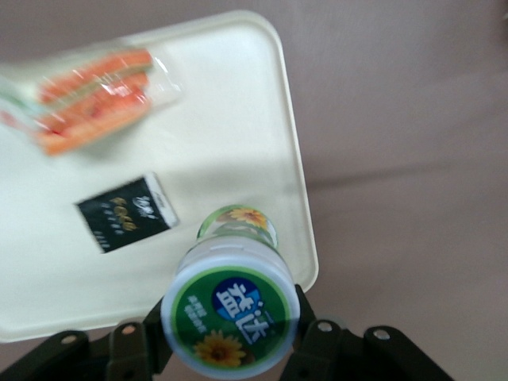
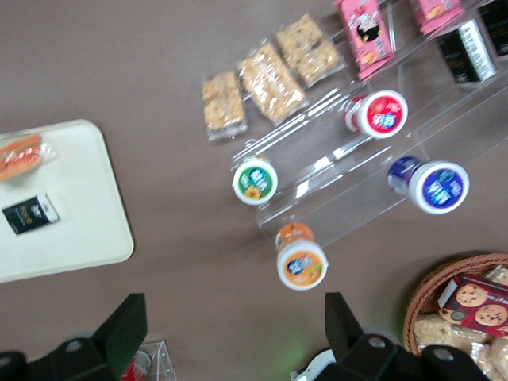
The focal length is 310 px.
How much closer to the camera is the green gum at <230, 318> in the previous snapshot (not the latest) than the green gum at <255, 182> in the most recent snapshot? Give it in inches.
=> 10.4 inches
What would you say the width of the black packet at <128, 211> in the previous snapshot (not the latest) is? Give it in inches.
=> approximately 2.9 inches
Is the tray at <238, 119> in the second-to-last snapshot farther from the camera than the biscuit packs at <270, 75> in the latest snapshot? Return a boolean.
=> false
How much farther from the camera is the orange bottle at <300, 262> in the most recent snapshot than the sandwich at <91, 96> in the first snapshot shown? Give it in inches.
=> 5.3 inches
